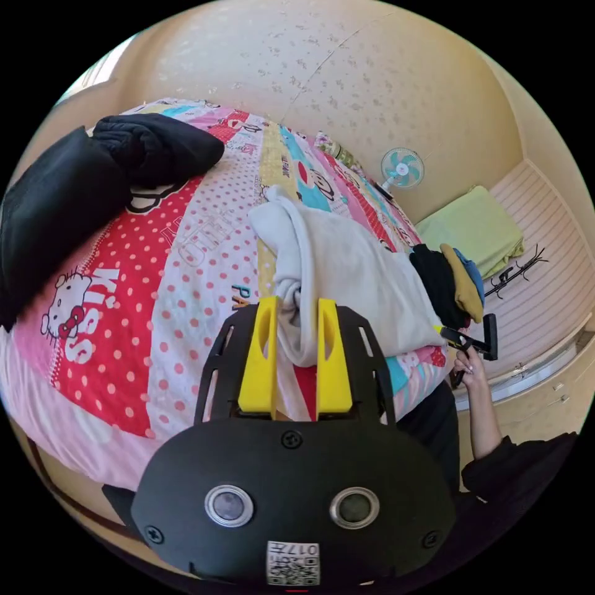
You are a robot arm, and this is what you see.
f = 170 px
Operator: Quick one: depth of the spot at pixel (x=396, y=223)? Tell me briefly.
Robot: That's 1.116 m.
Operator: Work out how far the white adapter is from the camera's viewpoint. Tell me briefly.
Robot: I don't see any white adapter in this image.
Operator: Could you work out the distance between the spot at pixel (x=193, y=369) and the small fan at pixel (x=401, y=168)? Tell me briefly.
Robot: approx 2.085 m
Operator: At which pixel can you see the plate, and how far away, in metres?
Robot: There isn't a plate in this view.
